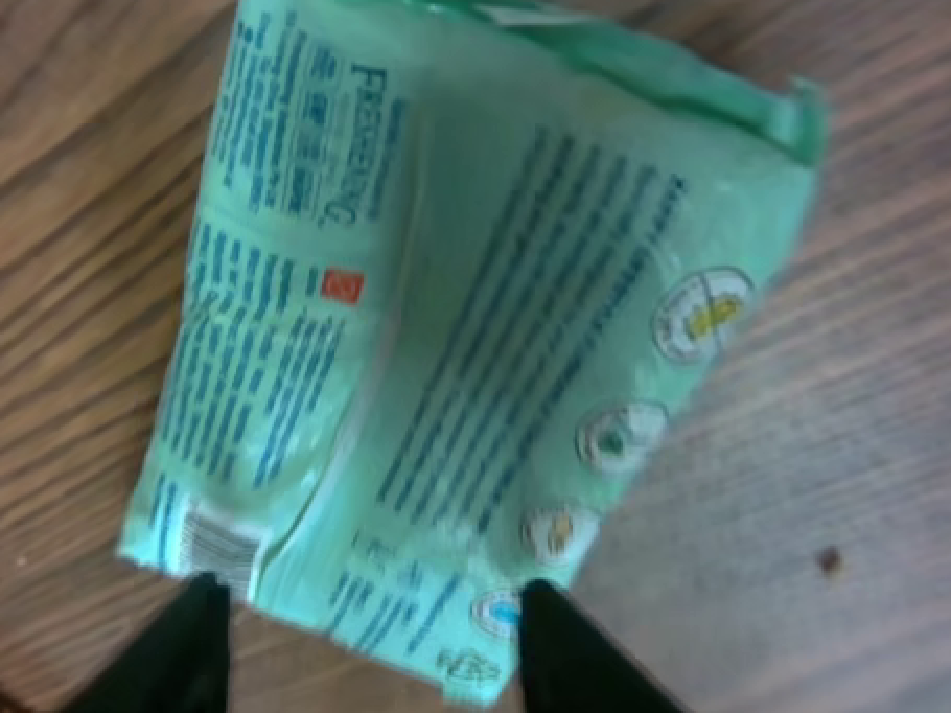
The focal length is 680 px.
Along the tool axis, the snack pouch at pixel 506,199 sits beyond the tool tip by 1.5 centimeters.
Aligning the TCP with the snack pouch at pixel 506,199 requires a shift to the right.
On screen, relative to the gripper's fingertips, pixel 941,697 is lower.
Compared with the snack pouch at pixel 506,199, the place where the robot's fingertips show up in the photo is lower.
